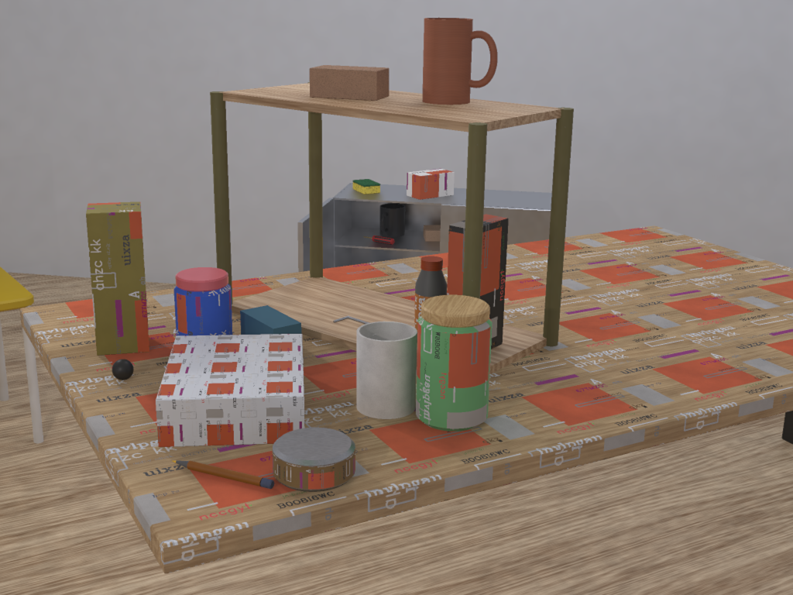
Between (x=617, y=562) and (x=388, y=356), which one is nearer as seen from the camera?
(x=388, y=356)

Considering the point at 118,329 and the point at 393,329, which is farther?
the point at 118,329

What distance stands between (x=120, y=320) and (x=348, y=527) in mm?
1408

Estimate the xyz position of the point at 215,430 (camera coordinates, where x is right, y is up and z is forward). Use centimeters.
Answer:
(-19.7, -14.5, 111.1)

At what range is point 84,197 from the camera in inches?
181.49

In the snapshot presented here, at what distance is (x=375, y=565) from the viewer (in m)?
2.467

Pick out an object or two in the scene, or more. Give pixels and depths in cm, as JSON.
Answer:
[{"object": "jar", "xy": [203, 302], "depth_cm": 133.4}, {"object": "can", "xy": [314, 459], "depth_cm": 101.2}]

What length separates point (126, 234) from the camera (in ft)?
4.373

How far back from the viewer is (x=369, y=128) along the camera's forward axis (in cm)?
428.7

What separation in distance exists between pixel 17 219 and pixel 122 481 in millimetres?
3982

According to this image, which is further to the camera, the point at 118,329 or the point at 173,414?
the point at 118,329

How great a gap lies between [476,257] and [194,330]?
15.40 inches

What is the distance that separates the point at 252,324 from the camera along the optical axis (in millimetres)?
1397

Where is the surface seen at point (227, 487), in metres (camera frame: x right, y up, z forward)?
(-0.170, -0.191, 1.027)

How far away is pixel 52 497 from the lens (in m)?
2.757

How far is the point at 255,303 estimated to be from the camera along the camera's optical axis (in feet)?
5.129

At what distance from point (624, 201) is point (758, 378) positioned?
2.938m

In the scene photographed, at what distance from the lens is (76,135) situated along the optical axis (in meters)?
4.528
